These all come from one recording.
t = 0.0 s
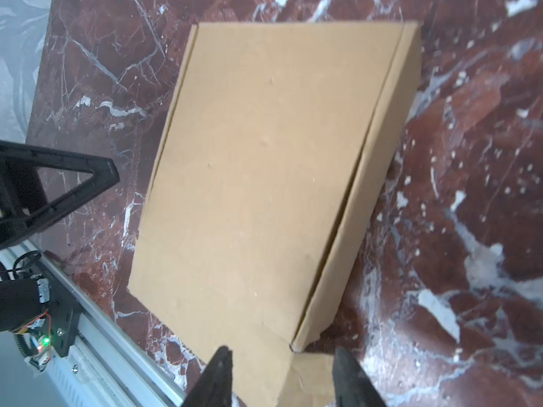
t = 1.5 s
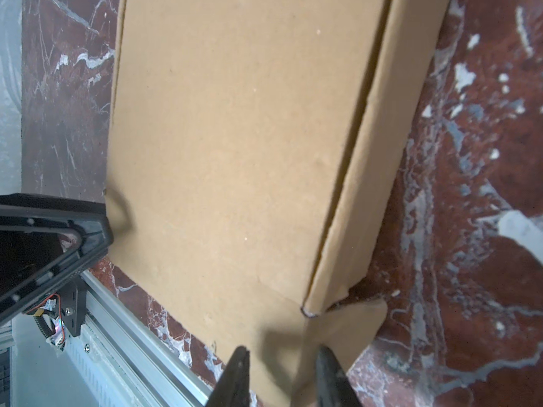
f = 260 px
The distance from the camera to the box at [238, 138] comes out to ninety-nine millimetres.
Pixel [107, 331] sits two hundred ninety-five millimetres from the camera.
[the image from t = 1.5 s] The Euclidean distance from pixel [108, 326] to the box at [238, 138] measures three hundred millimetres.
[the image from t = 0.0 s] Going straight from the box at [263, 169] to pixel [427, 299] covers one hundred sixteen millimetres.
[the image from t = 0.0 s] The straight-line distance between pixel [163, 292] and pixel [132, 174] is one hundred seventy-five millimetres.
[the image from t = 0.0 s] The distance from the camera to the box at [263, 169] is one hundred fifty millimetres.
